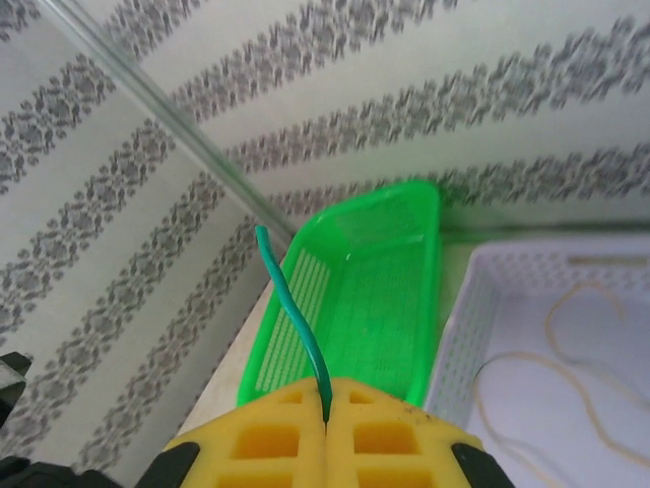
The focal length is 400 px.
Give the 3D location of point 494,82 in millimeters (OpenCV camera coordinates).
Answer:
(176, -172, 412)

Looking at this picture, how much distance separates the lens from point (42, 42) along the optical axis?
0.61 meters

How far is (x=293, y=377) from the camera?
0.58m

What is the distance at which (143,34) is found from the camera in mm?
606

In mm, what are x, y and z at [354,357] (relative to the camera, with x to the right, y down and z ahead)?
(42, 156, 571)

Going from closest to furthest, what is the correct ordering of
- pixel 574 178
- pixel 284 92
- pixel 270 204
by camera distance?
pixel 574 178
pixel 284 92
pixel 270 204

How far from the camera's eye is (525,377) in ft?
1.37

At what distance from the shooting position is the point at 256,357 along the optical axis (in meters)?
0.55

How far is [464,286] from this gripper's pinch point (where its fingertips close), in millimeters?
379

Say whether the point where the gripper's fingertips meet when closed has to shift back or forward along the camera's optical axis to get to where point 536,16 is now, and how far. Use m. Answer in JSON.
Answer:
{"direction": "forward", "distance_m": 0.252}

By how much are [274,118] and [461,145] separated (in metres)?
0.29

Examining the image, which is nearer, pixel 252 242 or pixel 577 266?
pixel 577 266

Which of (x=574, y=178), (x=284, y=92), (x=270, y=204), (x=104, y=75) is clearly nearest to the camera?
(x=574, y=178)

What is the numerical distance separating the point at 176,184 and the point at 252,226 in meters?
0.19

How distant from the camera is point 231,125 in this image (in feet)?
2.30

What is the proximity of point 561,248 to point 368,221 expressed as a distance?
1.023 feet

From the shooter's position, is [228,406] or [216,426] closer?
[216,426]

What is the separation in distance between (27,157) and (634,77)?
0.77 meters

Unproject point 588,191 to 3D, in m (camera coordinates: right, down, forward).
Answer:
(0.309, -0.067, 0.465)

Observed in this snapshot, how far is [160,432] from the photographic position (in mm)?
747

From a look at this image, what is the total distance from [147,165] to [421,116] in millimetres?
499

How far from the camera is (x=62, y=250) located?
0.64 meters

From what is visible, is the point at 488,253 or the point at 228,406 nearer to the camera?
the point at 488,253

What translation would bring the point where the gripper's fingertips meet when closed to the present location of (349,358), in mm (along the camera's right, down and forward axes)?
(35, 123, 483)

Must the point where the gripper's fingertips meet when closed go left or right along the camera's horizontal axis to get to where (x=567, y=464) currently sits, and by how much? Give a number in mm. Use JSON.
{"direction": "right", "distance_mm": 216}

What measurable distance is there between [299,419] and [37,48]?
2.521 ft

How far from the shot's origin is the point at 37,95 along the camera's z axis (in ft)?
2.00
